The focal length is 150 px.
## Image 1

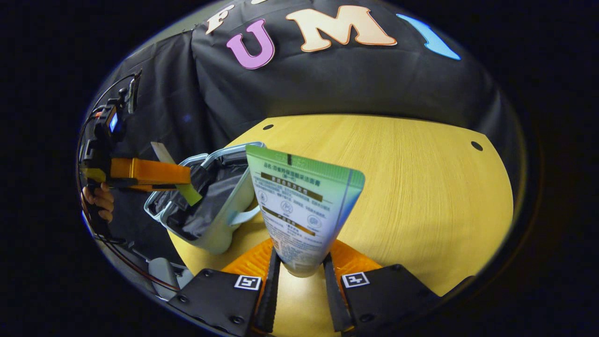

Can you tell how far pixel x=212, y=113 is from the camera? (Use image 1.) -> 834 millimeters.
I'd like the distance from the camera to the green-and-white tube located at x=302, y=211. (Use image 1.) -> 62 millimeters.
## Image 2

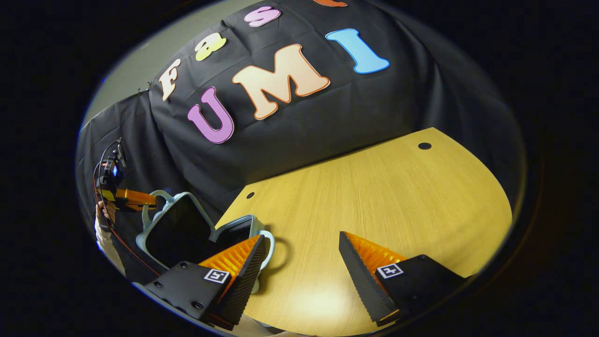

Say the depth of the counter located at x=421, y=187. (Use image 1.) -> 231 millimeters.
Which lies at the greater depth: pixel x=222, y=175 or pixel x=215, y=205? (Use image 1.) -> Pixel x=222, y=175.
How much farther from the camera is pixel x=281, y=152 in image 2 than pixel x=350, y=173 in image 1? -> 658 millimeters.
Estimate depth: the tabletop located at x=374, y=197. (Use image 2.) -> 388 millimeters.
